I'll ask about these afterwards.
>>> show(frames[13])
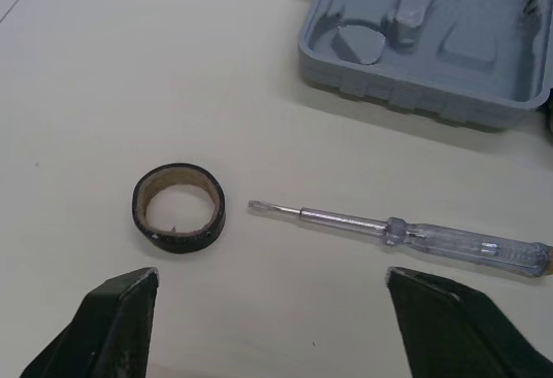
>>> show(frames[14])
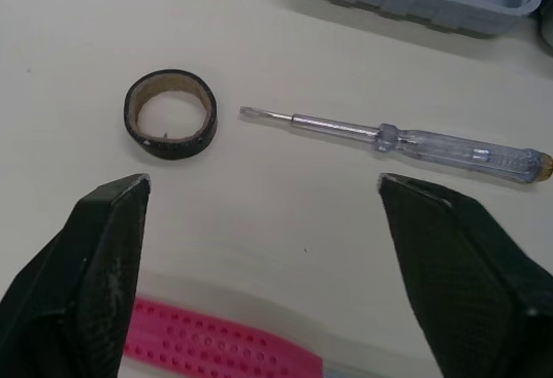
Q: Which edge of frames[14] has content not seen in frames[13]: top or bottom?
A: bottom
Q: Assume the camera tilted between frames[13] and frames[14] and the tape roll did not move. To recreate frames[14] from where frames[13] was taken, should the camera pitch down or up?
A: down
